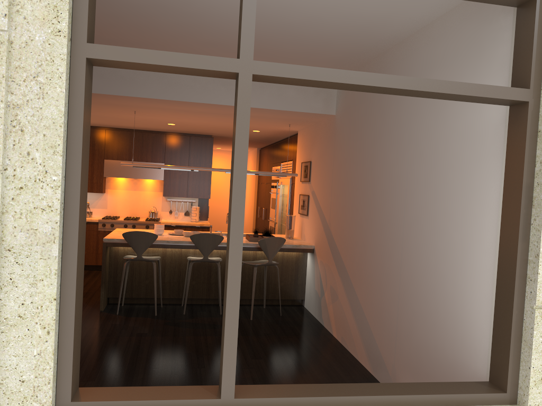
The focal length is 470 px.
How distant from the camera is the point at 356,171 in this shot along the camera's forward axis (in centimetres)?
495

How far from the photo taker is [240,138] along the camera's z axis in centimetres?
219

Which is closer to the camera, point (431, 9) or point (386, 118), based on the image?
point (431, 9)

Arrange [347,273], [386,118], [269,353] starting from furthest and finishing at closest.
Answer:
[347,273], [269,353], [386,118]

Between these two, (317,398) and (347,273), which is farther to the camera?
(347,273)

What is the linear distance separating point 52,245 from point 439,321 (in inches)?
99.9

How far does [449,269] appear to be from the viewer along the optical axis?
10.5 feet

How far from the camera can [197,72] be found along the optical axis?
2209 millimetres

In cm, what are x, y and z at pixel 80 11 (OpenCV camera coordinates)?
(-83, -84, 205)

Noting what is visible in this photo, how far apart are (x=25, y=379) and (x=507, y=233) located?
8.10 ft

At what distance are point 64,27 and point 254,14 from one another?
83cm

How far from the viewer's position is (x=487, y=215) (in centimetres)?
282

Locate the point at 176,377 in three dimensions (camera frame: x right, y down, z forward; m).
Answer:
(-0.81, 1.49, 4.01)

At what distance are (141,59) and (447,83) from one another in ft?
4.87

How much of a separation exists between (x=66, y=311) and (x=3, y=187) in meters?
0.60

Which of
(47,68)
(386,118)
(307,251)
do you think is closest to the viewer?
(47,68)

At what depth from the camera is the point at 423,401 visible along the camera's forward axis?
240cm

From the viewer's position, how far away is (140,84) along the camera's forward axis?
208 inches

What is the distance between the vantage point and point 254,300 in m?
6.61

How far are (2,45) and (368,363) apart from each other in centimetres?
386

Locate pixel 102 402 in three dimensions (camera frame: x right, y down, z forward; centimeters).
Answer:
(-76, 91, 213)

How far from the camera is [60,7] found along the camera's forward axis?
6.51ft

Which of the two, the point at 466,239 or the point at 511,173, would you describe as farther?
the point at 466,239
